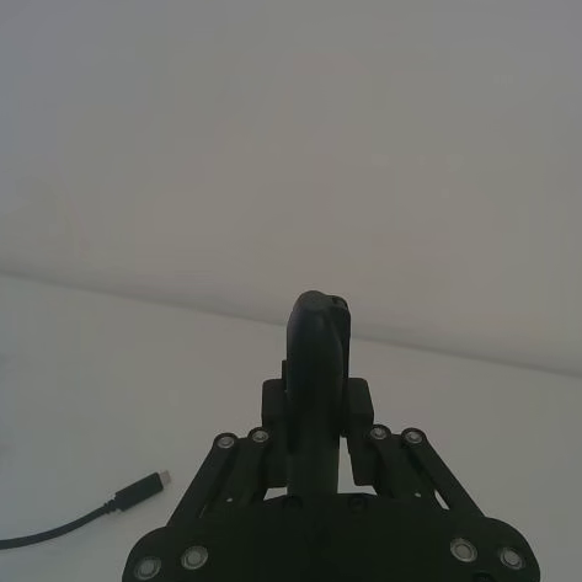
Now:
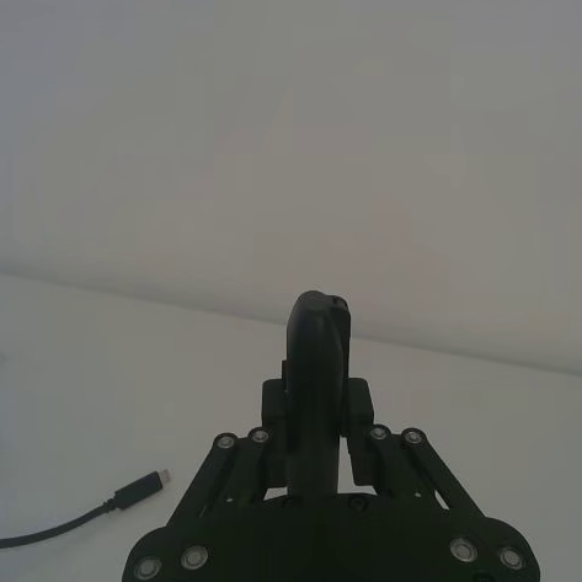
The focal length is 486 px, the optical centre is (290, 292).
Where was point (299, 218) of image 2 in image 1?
[298, 219]
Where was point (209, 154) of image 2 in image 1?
[209, 155]
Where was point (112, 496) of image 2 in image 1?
[113, 497]
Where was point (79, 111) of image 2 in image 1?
[78, 112]
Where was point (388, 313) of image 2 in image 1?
[387, 313]
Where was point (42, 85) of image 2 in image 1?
[41, 86]
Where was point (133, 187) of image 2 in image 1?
[133, 188]
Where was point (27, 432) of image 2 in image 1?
[28, 433]
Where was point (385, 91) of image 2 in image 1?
[384, 92]
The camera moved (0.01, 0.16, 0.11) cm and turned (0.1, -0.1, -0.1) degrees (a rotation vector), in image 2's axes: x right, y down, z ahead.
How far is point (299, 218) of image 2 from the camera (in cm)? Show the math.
Match in image 1: (298, 219)
Lens distortion: small
Without the rotation = (298, 219) rotated by (-0.1, 0.1, 0.1) degrees = (299, 220)
Parallax in y = 220 - 218 = 2 px, too small to triangulate
Depth by eye ≈ 47.4 cm
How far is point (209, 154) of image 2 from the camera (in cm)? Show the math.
Match in image 1: (209, 155)
Lens distortion: small
Without the rotation = (209, 155) rotated by (-0.1, 0.1, 0.1) degrees = (210, 156)
Parallax in y = 156 - 154 = 2 px, too small to triangulate
Depth by eye ≈ 47.9 cm
